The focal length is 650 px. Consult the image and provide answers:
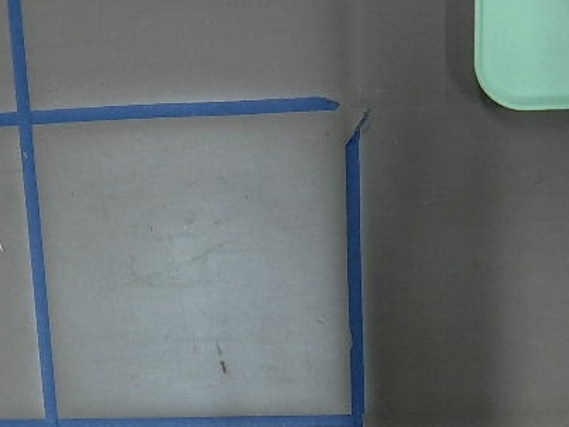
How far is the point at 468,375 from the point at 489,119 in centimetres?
18.9

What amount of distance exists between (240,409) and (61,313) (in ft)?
0.511

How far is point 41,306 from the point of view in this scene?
50.0cm

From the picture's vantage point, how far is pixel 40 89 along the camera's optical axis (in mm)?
483

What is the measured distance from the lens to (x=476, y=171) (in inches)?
18.46

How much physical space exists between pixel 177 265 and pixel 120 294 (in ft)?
0.163

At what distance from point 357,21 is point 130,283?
0.253 meters

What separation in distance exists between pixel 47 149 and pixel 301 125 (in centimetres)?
18.9

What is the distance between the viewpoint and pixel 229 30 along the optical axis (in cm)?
47.0

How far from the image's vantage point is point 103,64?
1.569ft

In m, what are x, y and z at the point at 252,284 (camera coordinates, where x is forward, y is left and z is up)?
(0.487, 0.024, -0.053)

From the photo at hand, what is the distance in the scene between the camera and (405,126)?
46.9cm

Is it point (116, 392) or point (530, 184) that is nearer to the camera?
point (530, 184)

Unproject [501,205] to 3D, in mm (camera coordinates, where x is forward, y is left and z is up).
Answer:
(470, -157, 6)

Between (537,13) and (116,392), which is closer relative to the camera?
(537,13)

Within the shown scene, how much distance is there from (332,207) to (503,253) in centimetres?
12.9

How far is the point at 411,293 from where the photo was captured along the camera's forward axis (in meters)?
0.480

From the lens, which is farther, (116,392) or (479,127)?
(116,392)

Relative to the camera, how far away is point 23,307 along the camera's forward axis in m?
0.501

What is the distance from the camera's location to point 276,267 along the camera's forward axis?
48.5cm

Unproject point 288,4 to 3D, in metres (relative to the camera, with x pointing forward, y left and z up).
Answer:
(0.466, -0.003, 0.147)
